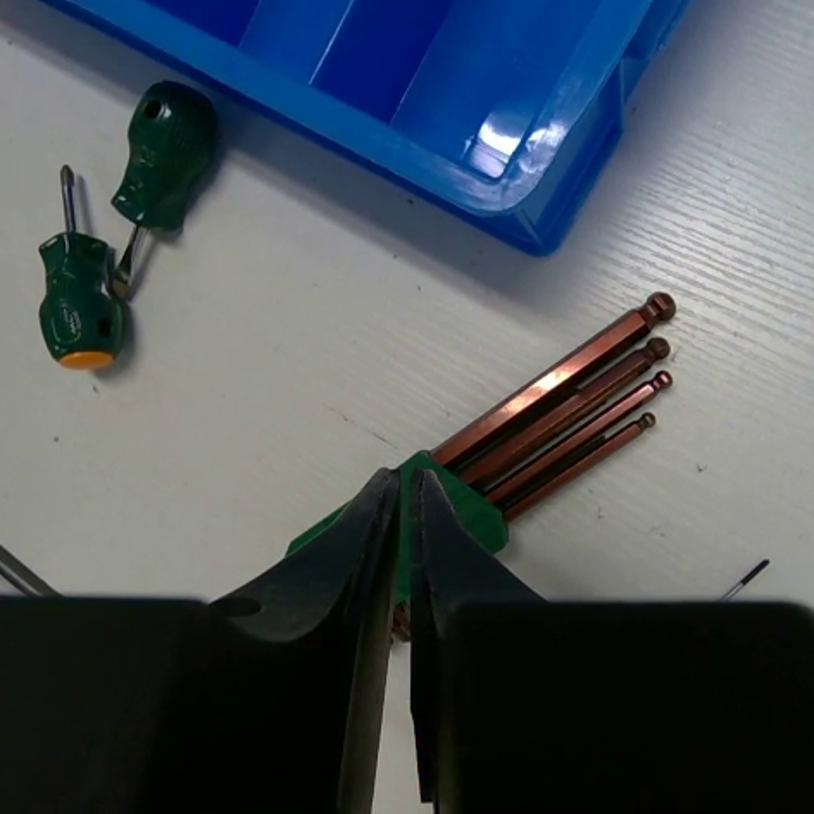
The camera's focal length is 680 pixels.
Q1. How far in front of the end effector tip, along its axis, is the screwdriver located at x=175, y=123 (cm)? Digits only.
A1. 18.4

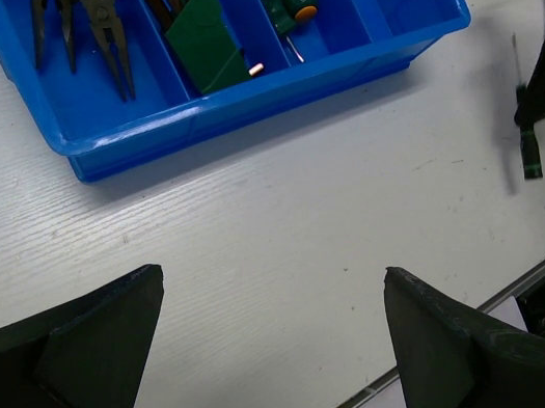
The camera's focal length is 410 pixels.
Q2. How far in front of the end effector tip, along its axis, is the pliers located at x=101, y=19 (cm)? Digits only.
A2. 20.5

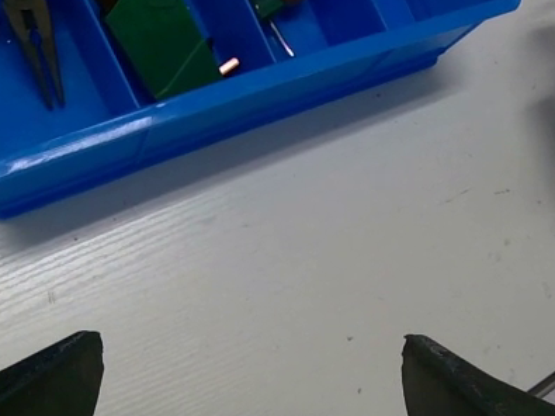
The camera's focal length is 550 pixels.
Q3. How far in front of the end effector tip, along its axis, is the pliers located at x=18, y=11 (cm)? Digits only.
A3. 20.2

